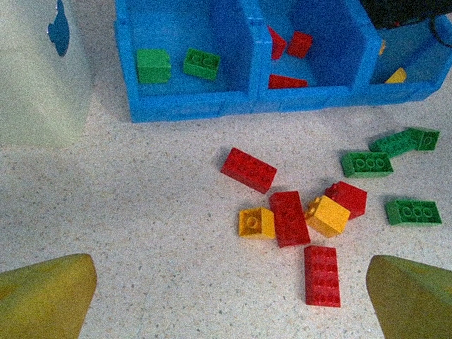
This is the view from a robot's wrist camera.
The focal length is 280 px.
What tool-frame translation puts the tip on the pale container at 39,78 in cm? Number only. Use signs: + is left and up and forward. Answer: [+16.3, +3.7, +17.1]
